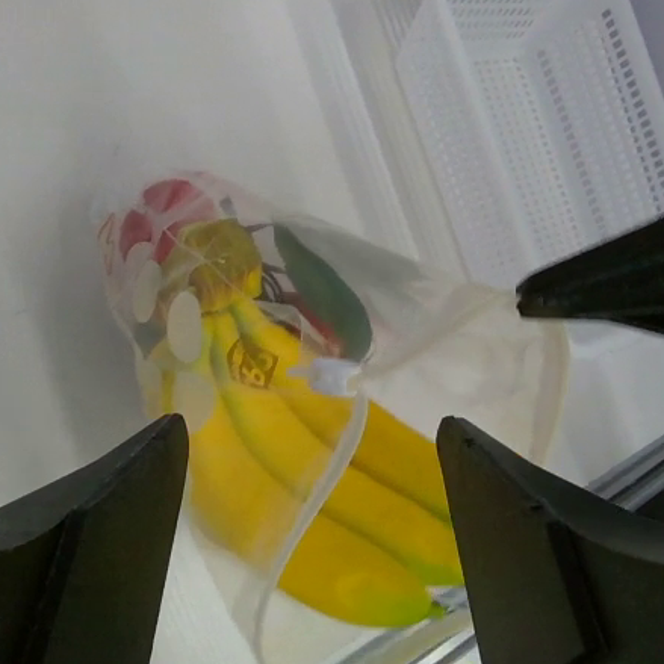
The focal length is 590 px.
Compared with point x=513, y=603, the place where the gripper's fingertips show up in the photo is higher.
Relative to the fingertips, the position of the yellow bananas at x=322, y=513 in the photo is lower.
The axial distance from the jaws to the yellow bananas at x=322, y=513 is 26 millimetres.
